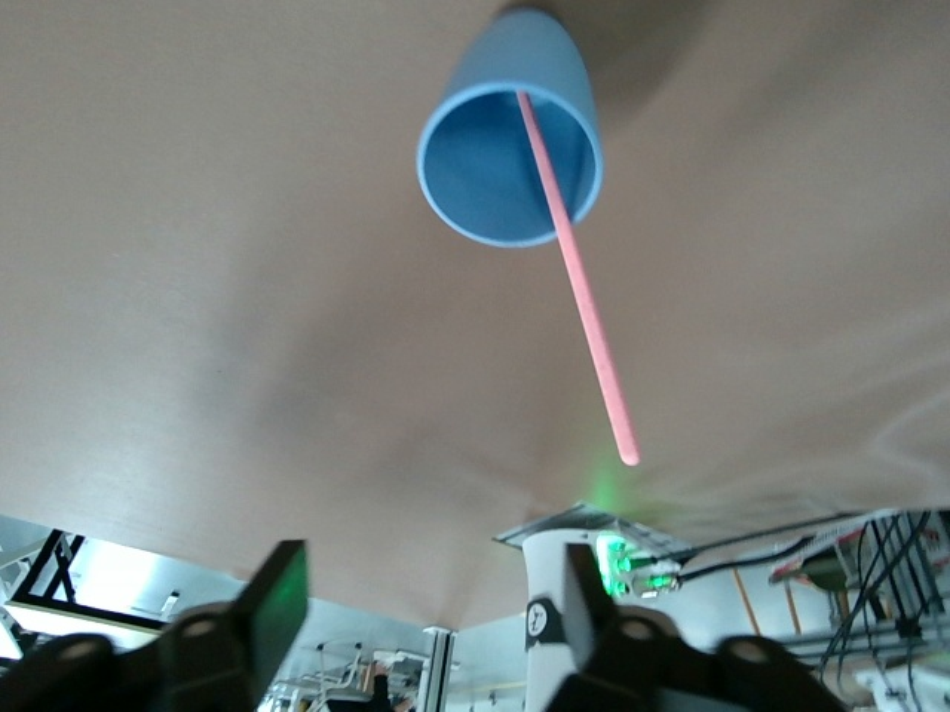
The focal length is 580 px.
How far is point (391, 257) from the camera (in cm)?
42.8
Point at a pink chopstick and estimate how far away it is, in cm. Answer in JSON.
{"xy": [618, 414], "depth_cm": 20.1}
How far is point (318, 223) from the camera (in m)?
0.41
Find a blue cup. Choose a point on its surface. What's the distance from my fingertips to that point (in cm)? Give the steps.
Where the fingertips would meet: at (440, 567), depth ≈ 16.4 cm
Blue cup: at (480, 178), depth ≈ 28.7 cm
Forward = object depth - fingertip depth = 28.7 - 16.4 = 12.3 cm
Right of the fingertips ≈ 1.2 cm
Down from the fingertips ≈ -15.0 cm
Distance = √(forward² + right² + down²) = √(12.3² + 1.2² + (-15.0)²) = 19.4 cm
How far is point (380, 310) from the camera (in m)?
0.47
